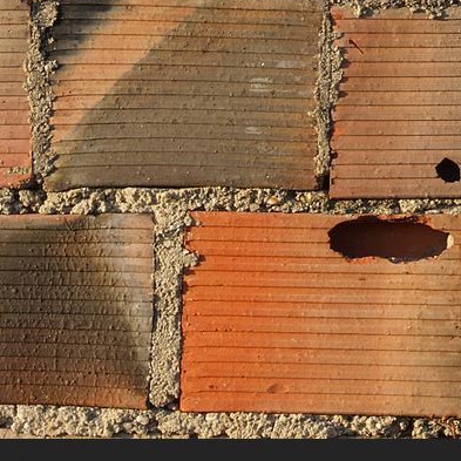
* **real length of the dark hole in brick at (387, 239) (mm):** 99
